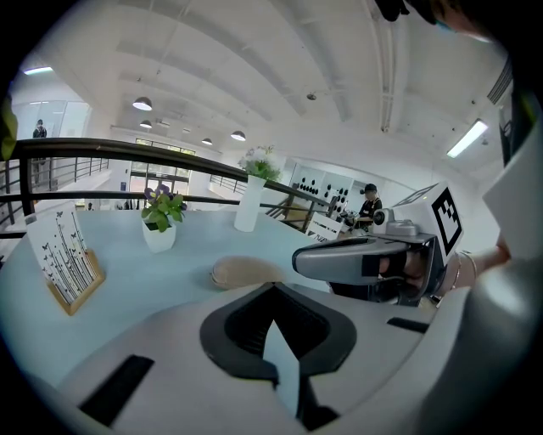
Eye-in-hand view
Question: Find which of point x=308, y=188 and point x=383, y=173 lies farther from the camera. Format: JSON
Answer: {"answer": "point x=308, y=188"}

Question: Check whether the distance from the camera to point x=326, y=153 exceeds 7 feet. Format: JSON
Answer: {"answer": true}

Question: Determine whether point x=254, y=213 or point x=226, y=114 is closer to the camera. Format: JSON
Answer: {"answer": "point x=254, y=213"}

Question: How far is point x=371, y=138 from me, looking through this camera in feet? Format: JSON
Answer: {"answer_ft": 8.2}

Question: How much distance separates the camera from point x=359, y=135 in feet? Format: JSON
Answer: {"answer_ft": 8.7}

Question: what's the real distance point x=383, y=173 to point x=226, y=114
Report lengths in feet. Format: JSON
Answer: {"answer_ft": 17.0}

